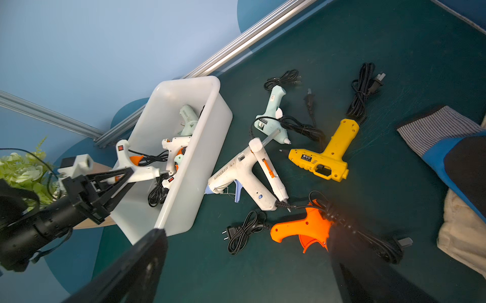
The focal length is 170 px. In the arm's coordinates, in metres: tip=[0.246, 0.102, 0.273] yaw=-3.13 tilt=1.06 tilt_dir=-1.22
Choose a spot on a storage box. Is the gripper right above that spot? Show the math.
Storage box: pixel (202, 147)
Spot straight below the gripper: (320, 242)
Gap right in the image ≈ -0.221 m
Gap up in the image ≈ 0.190 m
Image right, in the arm's axes = (cos(yaw), sin(yaw)) = (cos(-3.13), sin(-3.13)) = (-1.000, -0.012)
Image up, in the arm's axes = (-sin(yaw), cos(yaw)) = (0.012, -1.000)
Move = gap right · image right + gap up · image up = -0.221 · (-1.000, -0.012) + 0.190 · (0.012, -1.000) = (0.223, -0.187) m
Target = tip + move = (0.246, 0.102) + (0.223, -0.187) = (0.469, -0.085) m
Distance to move = √(0.223² + (-0.187)²) = 0.291 m
Lined up (within 0.02 m)? 0.291 ≥ 0.02, so no
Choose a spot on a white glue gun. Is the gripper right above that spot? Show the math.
White glue gun: pixel (143, 172)
Spot straight below the gripper: (320, 242)
Gap right in the image ≈ -0.332 m
Gap up in the image ≈ 0.129 m
Image right, in the arm's axes = (cos(yaw), sin(yaw)) = (cos(-3.13), sin(-3.13)) = (-1.000, -0.012)
Image up, in the arm's axes = (-sin(yaw), cos(yaw)) = (0.012, -1.000)
Move = gap right · image right + gap up · image up = -0.332 · (-1.000, -0.012) + 0.129 · (0.012, -1.000) = (0.334, -0.125) m
Target = tip + move = (0.246, 0.102) + (0.334, -0.125) = (0.580, -0.023) m
Distance to move = √(0.334² + (-0.125)²) = 0.357 m
Lined up (within 0.02 m)? 0.357 ≥ 0.02, so no
